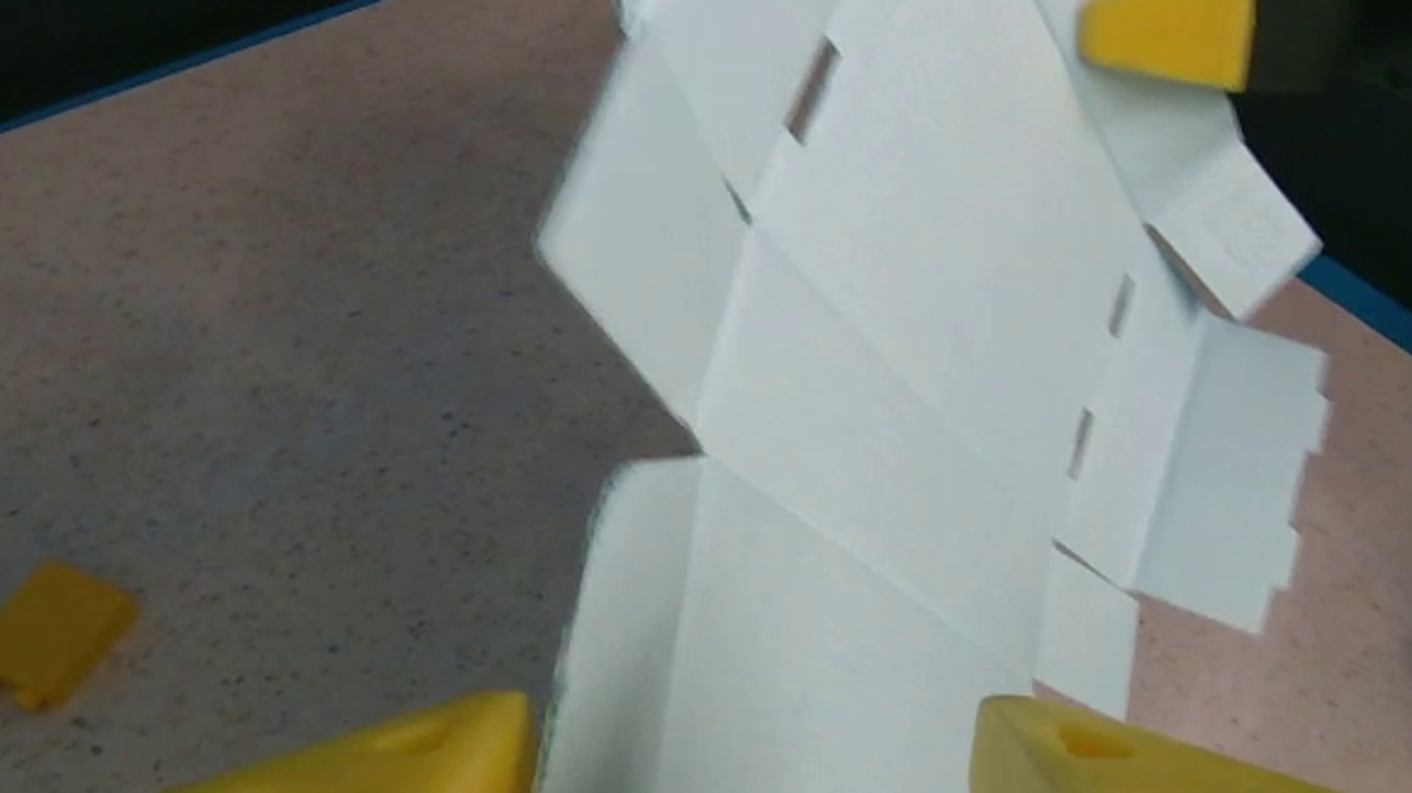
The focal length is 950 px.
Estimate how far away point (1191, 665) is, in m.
0.436
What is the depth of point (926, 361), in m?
0.188
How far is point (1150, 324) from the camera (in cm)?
28.1
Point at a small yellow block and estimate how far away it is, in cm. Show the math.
Pixel: (54, 628)
Opposite edges: (10, 601), (86, 673)
Span in the image = √((86 - 10)² + (673 - 601)²) = 105 px
Actual span ≈ 3.5 cm
Depth = focal length × actual span / span in the image = 950 × 3.5 / 105 = 31.7 cm
